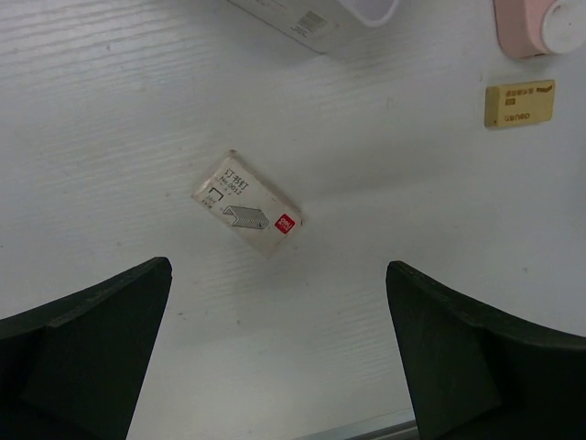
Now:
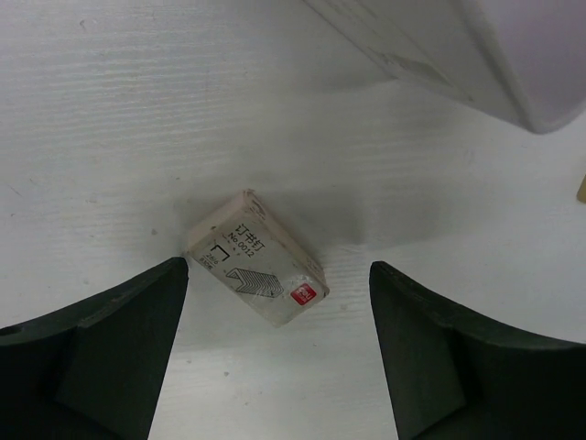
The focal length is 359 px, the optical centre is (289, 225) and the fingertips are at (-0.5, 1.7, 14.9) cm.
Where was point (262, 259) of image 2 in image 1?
[248, 196]
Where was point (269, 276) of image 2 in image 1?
[256, 210]
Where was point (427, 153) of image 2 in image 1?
[358, 107]
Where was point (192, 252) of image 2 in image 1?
[195, 196]
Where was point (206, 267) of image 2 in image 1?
[207, 207]
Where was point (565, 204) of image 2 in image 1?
[477, 132]
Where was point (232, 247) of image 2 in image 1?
[224, 188]
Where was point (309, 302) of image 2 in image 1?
[290, 230]
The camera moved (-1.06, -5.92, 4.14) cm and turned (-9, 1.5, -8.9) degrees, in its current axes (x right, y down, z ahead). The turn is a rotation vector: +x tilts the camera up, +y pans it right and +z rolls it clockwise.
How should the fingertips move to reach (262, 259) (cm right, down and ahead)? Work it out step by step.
Match in image 1: (248, 196)
Lens distortion: small
With the camera's turn undone = (248, 196) rotated by (9, -1.5, 8.9) degrees = (247, 131)
Disparity in y = 131 - 259 = -128 px
Pixels from centre = 131 - 225 = -94 px
Depth = (focal length × move down - pixels from centre × move ahead) / disparity = (359 × (-5.92) - (-94) × 4.14) / (-128) = (-2125.28 - (-389.16)) / (-128) = -1736.12 / (-128) = 13.6 cm
Right of the camera = (x - centre x) × depth / focal length = (262 - 289) × 13.6 / 359 = -1.0 cm
Down from the camera = (y - centre y) × depth / focal length = (259 - 225) × 13.6 / 359 = 1.3 cm
Offset = (right, down, depth) - fingertips = (-1.0, 1.3, 13.6) - (-0.5, 1.7, 14.9) = (-0.5, -0.4, -1.3) cm
Between the fingers? maybe
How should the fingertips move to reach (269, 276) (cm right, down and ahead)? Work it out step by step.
Match in image 1: (256, 210)
Lens distortion: small
With the camera's turn undone = (256, 210) rotated by (9, -1.5, 8.9) degrees = (253, 147)
Disparity in y = 147 - 276 = -129 px
Pixels from centre = 147 - 225 = -78 px
Depth = (focal length × move down - pixels from centre × move ahead) / disparity = (359 × (-5.92) - (-78) × 4.14) / (-129) = (-2125.28 - (-322.92)) / (-129) = -1802.36 / (-129) = 14.0 cm
Right of the camera = (x - centre x) × depth / focal length = (269 - 289) × 14.0 / 359 = -0.8 cm
Down from the camera = (y - centre y) × depth / focal length = (276 - 225) × 14.0 / 359 = 2.0 cm
Offset = (right, down, depth) - fingertips = (-0.8, 2.0, 14.0) - (-0.5, 1.7, 14.9) = (-0.3, 0.3, -0.9) cm
Between the fingers? yes
